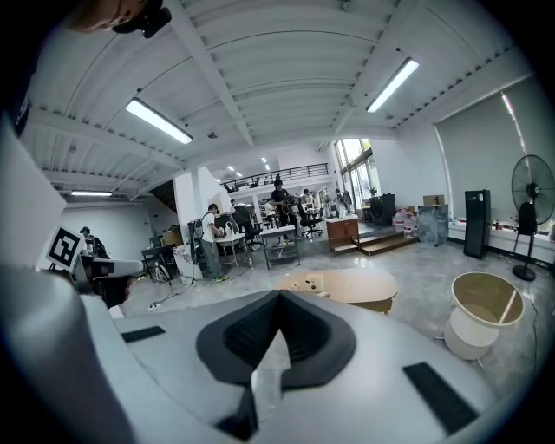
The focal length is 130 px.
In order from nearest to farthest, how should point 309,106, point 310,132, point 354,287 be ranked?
point 354,287 < point 309,106 < point 310,132

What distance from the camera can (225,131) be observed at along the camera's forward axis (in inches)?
85.46

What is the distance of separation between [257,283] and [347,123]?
13.051 feet

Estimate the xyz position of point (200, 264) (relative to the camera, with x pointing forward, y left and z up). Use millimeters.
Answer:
(2960, 1998, -1054)

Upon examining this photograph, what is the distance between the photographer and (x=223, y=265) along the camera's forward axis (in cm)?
326.4

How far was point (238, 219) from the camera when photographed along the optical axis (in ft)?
10.31

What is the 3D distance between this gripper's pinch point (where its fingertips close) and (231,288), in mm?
2390

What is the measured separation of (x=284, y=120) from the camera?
88.30 inches

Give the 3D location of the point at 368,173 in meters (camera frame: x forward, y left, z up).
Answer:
(4.274, -3.430, 1.937)

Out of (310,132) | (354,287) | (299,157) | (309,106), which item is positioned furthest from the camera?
(299,157)

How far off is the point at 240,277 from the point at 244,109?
120.71 inches

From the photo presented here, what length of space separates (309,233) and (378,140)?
12.773 feet

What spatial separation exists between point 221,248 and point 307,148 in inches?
200.99

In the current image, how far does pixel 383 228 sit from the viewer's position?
2990 mm

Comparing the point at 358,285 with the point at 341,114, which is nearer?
the point at 358,285

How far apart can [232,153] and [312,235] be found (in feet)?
9.85

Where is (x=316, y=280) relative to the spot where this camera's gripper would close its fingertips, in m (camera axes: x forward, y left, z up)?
(0.864, -0.297, -0.400)

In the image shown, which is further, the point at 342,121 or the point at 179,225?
the point at 179,225

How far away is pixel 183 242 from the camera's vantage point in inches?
127.76

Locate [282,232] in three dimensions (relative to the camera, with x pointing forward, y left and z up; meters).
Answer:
(2.552, -0.056, -0.184)

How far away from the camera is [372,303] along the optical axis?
2.276ft

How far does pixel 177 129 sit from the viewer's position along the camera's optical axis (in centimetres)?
134.6

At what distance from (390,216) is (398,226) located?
0.56 metres

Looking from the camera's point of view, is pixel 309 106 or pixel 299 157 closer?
pixel 309 106

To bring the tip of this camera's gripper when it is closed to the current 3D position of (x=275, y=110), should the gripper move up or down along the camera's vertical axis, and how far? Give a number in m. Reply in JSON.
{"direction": "up", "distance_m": 2.055}

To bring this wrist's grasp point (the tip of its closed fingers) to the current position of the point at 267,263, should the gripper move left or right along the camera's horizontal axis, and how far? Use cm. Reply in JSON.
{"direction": "left", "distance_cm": 24.3}

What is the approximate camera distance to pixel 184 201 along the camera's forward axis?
129.00 inches
